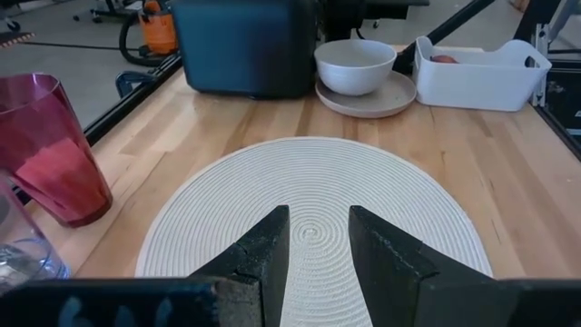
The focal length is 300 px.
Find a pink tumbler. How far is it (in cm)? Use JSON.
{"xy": [50, 149], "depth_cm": 28.0}
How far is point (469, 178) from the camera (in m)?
0.388
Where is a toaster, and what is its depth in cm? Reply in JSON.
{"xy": [245, 45], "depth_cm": 49.4}
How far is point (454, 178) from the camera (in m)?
0.389
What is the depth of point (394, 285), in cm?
6.9
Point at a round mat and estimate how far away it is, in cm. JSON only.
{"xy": [312, 218], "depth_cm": 34.5}
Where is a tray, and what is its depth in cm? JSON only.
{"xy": [480, 74], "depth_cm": 47.6}
